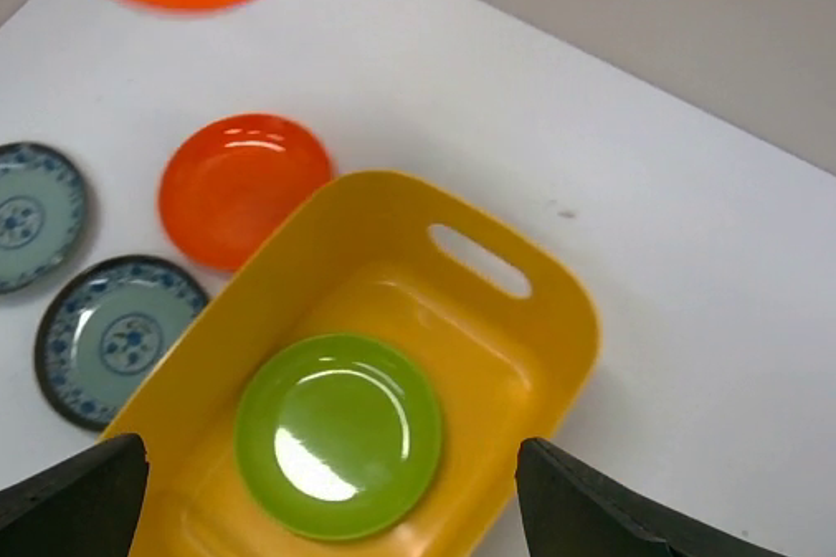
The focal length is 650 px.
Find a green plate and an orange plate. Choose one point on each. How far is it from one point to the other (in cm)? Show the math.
Green plate: at (341, 414), depth ≈ 48.0 cm
Orange plate: at (245, 172), depth ≈ 55.9 cm
Difference in the image plane ≈ 21.9 cm
Depth difference = 55.9 - 48.0 = 7.9 cm
Total distance = √(difference in the image plane² + depth difference²) = √(21.9² + 7.9²) = 23.3 cm
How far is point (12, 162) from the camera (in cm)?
58.4
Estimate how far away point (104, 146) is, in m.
0.589
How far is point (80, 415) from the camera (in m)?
0.503
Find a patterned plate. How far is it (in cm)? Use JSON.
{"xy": [5, 218], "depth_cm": 57.4}
